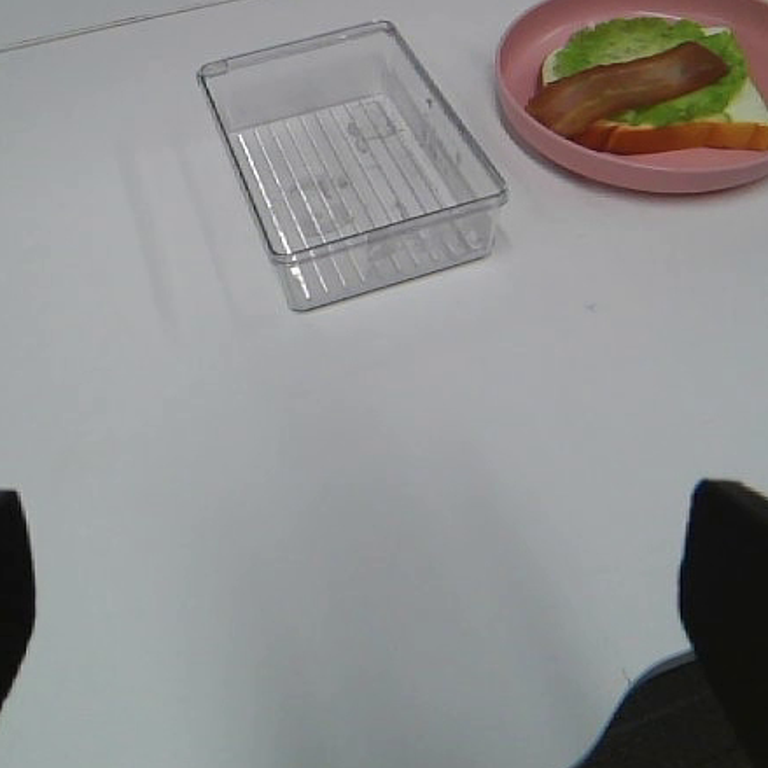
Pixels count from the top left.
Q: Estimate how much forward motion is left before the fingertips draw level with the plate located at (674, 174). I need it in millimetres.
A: Estimated 391 mm.
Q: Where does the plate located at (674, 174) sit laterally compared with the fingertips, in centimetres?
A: I'd say 18.9 cm right.
